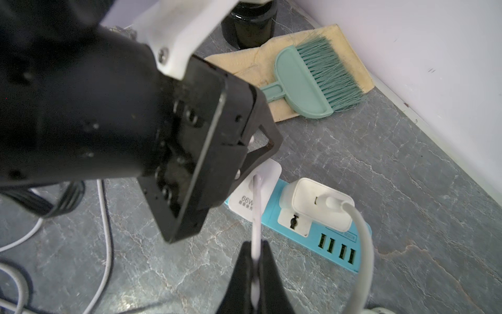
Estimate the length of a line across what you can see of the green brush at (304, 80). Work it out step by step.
Physical span ≈ 12.2 cm
Edge pixels: (283, 48), (327, 115)
Apparent span = √((327 - 283)² + (115 - 48)²) = 80 px
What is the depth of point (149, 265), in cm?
18.7
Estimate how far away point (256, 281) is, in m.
0.072
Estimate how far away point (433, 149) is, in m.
0.243
